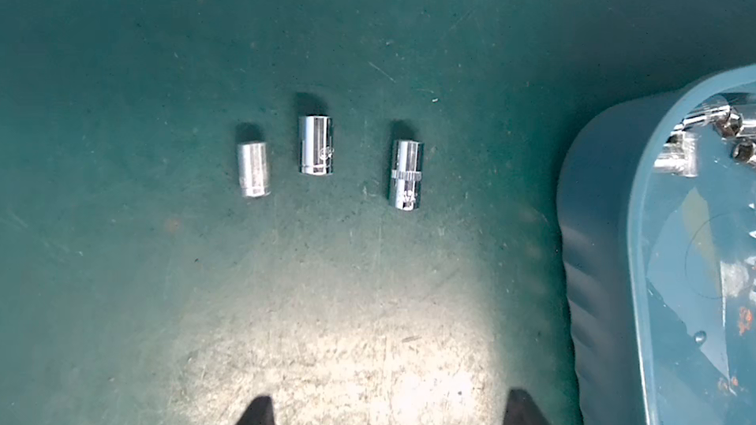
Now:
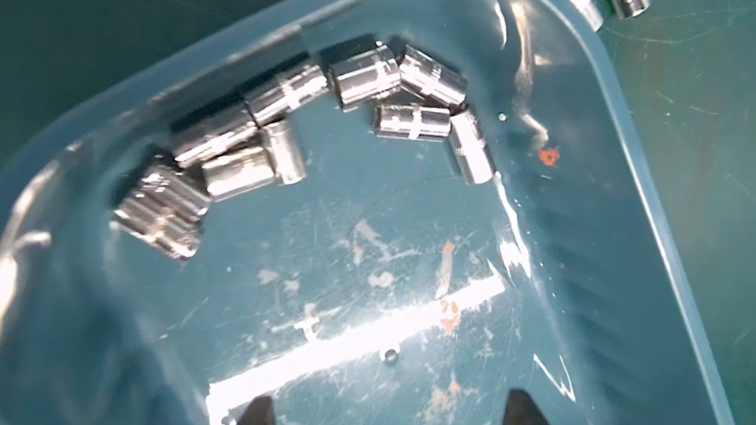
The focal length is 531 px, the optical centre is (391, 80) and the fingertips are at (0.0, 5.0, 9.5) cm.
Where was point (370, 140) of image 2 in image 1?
[729, 165]
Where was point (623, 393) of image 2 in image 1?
out of view
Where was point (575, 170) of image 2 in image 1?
out of view
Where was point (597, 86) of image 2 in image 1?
out of view
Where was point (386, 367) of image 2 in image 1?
[694, 344]
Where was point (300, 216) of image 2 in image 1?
[680, 203]
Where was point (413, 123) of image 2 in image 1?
out of view
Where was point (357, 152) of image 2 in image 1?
[720, 171]
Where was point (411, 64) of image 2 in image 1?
out of view
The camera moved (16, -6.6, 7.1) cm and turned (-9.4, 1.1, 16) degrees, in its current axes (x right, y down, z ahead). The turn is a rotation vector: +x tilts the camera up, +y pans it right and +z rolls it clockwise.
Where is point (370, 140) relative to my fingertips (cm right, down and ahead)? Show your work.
In image 1: (729, 165)
Lens distortion: small
Without the rotation = (729, 165) rotated by (9.4, -1.1, -16) degrees = (714, -16)
Parallax in x = 714 - 370 = 344 px
Pixels from centre = 714 - 391 = 323 px
Depth = (focal length × move right - pixels from centre × move ahead) / parallax = (531 × 16 - 323 × 7.1) / 344 = (8496 - 2293.3) / 344 = 6202.7 / 344 = 18.0 cm
Right of the camera = (x - centre x) × depth / focal length = (370 - 391) × 18.0 / 531 = -0.7 cm
Down from the camera = (y - centre y) × depth / focal length = (140 - 80) × 18.0 / 531 = 2.0 cm
From the fingertips = (right, down, depth) - fingertips = (-0.7, 2.0, 18.0) - (0.0, 5.0, 9.5) = (-0.7, -3.0, 8.5) cm
Would closing now pinch that exact spot? no
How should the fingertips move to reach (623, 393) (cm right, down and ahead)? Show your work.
In image 1: out of view, so can't triangulate
Depth by eye ≈ 19.6 cm
Right of the camera ≈ 8.6 cm
Down from the camera ≈ 10.8 cm
From the fingertips = (right, down, depth) - fingertips = (8.6, 10.8, 19.6) - (0.0, 5.0, 9.5) = (8.6, 5.8, 10.1) cm
Would closing now pinch that exact spot? no
